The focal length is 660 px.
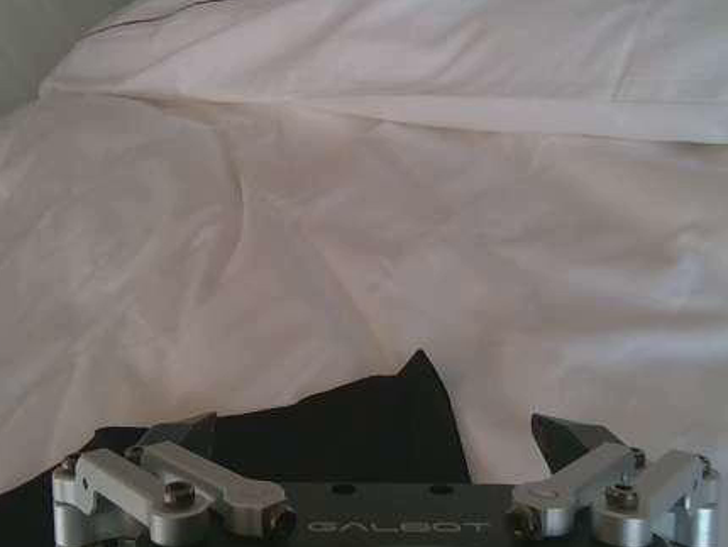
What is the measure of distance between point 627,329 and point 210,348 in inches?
8.83

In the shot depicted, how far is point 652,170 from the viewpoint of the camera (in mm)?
352

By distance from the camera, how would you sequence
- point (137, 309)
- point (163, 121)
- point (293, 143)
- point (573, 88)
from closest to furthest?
point (573, 88) < point (137, 309) < point (293, 143) < point (163, 121)

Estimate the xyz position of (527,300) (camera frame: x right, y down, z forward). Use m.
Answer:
(0.078, 0.013, 0.321)

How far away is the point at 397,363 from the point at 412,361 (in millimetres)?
11

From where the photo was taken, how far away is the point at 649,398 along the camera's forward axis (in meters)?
0.259

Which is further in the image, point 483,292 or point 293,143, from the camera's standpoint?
point 293,143

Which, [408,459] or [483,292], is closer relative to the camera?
[408,459]

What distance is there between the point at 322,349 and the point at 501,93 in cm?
21.6

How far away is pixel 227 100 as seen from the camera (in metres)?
0.784

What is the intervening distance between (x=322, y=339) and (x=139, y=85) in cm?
75.5

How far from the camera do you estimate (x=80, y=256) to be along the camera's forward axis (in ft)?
1.888

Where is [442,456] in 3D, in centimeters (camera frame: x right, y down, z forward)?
(3.2, 7.5, 27.1)

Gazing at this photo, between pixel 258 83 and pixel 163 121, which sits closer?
pixel 258 83

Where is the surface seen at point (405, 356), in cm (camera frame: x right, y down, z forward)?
(2.0, 4.0, 32.3)

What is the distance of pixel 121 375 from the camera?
413mm

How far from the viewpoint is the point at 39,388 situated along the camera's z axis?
17.47 inches

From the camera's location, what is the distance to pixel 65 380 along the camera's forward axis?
0.439 meters

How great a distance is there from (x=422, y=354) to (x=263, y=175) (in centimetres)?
29.9

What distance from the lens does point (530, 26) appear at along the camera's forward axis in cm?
43.5

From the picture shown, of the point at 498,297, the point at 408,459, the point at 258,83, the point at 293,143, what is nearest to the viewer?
the point at 408,459

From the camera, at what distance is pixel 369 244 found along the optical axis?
0.399 meters

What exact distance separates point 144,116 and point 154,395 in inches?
22.69
